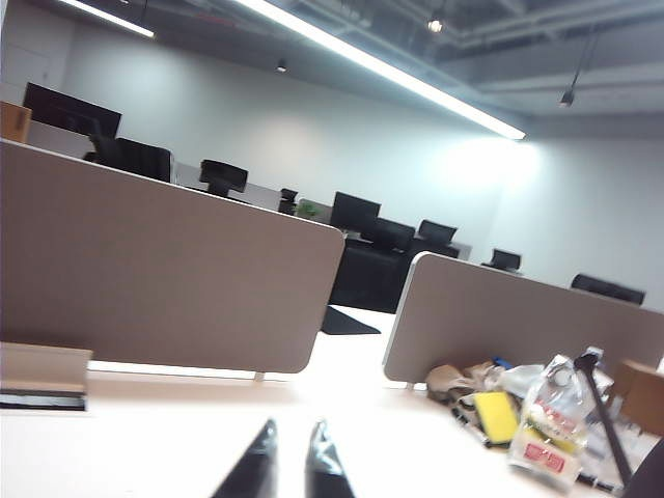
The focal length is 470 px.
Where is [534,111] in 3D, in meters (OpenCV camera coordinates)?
(2.206, -1.580, 5.385)

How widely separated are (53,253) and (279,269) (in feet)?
1.245

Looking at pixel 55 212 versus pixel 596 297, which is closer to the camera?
pixel 55 212

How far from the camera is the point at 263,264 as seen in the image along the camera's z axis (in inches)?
35.76

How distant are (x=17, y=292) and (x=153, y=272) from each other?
0.197 metres

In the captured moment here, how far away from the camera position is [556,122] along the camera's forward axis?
527.5cm

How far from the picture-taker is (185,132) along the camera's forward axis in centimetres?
515.7

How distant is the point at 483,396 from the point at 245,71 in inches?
193.43

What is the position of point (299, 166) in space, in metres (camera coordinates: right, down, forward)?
(-0.464, -0.937, 5.253)

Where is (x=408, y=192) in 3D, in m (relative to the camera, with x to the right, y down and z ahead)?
(0.774, -0.666, 5.404)

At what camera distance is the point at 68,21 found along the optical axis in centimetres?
485.3

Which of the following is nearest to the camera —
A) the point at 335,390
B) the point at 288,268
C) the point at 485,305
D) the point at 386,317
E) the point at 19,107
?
the point at 288,268

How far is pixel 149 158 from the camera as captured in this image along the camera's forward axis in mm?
2783

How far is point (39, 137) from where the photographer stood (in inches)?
150.67

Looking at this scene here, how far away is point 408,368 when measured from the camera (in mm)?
1154

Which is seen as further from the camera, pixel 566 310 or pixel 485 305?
pixel 566 310

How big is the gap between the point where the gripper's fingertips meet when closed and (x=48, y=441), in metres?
0.664

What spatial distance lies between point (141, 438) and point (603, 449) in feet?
3.180

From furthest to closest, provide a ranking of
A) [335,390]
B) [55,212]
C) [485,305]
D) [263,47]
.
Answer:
[263,47], [485,305], [335,390], [55,212]

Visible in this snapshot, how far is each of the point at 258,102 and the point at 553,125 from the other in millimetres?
3294

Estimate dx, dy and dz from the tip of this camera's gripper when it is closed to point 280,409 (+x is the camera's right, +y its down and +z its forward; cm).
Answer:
(-10.3, 25.9, 78.7)

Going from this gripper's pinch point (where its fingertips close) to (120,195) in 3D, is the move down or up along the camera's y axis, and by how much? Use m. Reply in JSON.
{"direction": "up", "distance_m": 0.126}

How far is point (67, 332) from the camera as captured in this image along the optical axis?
2.556 ft

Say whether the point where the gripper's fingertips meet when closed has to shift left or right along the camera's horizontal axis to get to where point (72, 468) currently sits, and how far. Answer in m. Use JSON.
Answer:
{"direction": "left", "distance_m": 0.317}

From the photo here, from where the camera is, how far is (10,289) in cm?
72.4

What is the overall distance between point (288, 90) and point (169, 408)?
4883 millimetres

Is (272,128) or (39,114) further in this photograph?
(272,128)
